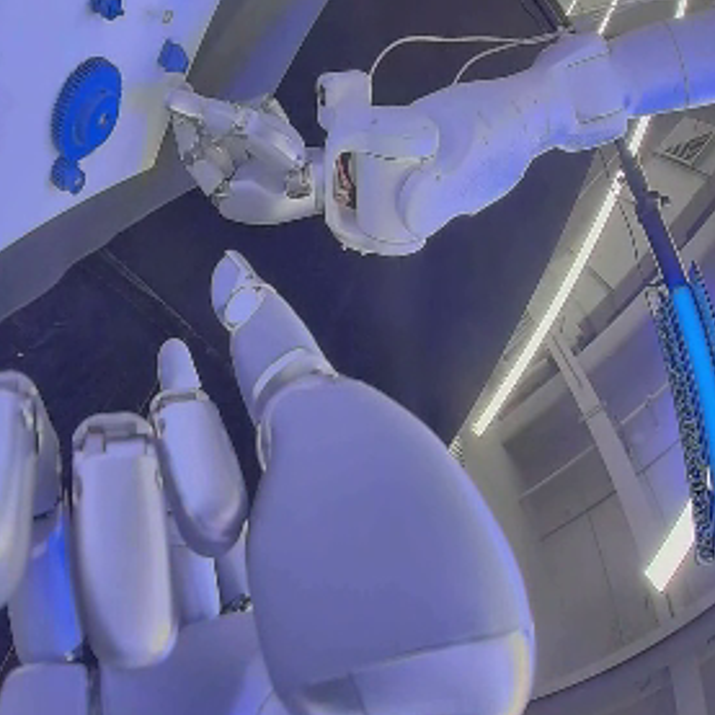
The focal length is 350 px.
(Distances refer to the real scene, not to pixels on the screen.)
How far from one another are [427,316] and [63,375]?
1133 mm

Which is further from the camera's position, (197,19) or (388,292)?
(388,292)

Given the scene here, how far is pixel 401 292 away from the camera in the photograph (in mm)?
1198

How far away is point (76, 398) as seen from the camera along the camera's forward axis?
61.0 centimetres

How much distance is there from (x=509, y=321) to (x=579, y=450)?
179.0cm

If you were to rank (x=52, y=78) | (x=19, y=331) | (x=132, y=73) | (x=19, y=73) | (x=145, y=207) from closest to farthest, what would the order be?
(x=19, y=73) → (x=52, y=78) → (x=132, y=73) → (x=145, y=207) → (x=19, y=331)

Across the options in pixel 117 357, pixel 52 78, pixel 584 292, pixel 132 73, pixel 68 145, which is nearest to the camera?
pixel 52 78

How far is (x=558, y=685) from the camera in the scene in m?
1.296

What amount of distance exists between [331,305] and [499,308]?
26.35 inches

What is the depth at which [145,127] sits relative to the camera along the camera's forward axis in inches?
10.70

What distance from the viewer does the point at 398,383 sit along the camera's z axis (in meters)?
1.327

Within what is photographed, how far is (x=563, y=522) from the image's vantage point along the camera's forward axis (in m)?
2.475

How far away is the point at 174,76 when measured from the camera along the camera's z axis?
0.265m

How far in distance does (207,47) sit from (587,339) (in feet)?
12.367

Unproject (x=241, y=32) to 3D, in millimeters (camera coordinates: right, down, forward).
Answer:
(-120, -320, 340)

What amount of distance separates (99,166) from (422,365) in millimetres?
1199

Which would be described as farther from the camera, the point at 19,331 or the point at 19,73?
the point at 19,331

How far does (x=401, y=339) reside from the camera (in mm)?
1261

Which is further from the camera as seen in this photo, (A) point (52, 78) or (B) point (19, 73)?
(A) point (52, 78)

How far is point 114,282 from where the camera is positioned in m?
0.761

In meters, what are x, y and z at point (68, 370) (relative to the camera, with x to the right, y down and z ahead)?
(-0.655, 0.009, 0.611)

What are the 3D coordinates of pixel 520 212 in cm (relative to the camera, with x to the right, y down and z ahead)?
(61.8, -43.3, 122.6)

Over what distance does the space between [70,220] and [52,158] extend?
80 mm
